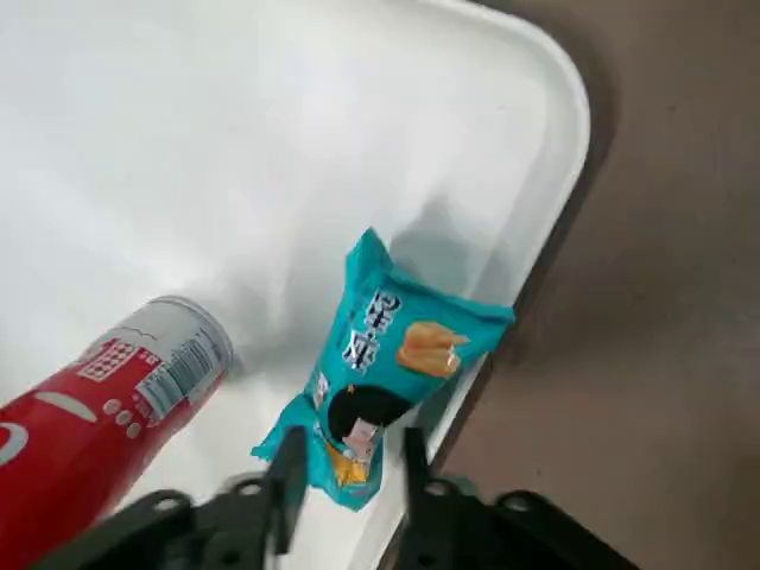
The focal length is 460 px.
**What is the distance that the fingertips are from the teal chips bag at (401,339), in m?**
About 0.043 metres

**How far must the end effector move forward until its tips are level with the white tray at (207,149), in m?**
About 0.032 metres

**Is the white tray at (207,149) to your left, gripper-wise?**
Yes

